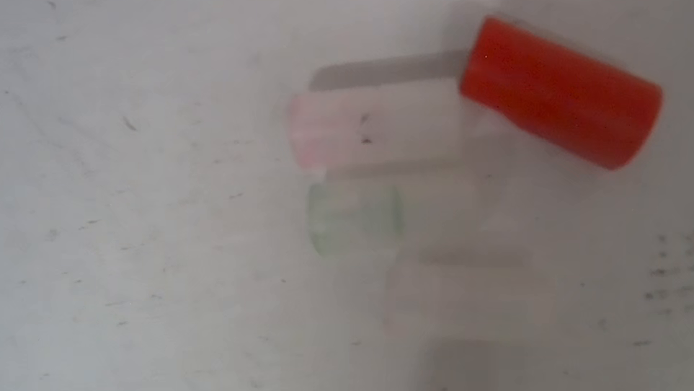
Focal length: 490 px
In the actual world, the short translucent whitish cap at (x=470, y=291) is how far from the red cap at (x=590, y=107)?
0.04 m
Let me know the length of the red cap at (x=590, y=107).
0.04 m
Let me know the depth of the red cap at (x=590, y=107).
0.10 m
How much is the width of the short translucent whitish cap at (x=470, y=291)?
0.02 m
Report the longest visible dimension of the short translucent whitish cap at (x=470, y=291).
0.04 m
